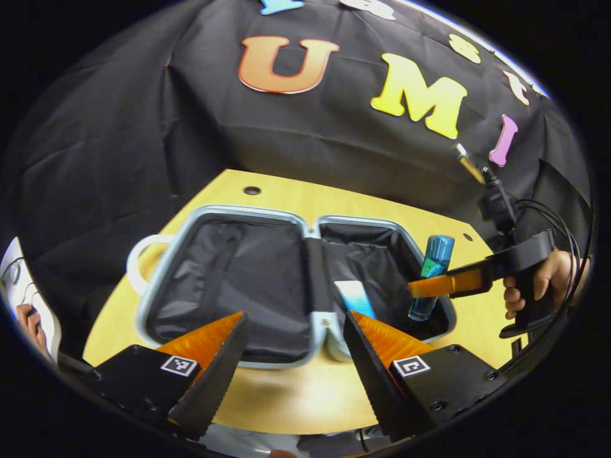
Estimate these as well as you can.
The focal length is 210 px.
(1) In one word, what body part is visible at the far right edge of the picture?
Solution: Hand
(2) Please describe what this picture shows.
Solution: A fisheye view shows an open case with a dark lining on a pale wooden table, where a hand-held gripper with orange fingers is near a blue-green bottle, in front of a black cloth backdrop with colourful letters.
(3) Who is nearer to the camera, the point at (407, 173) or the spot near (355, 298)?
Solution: The spot near (355, 298) is closer to the camera.
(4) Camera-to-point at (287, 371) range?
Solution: Maybe 19.4 cm.
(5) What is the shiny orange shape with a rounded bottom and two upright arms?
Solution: It is a decorative letter U.
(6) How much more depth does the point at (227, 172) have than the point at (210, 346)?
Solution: by 52.0 cm
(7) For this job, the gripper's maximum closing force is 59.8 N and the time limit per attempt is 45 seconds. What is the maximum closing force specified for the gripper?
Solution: 59.8 N
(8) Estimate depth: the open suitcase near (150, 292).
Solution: 17.7 cm from the camera.
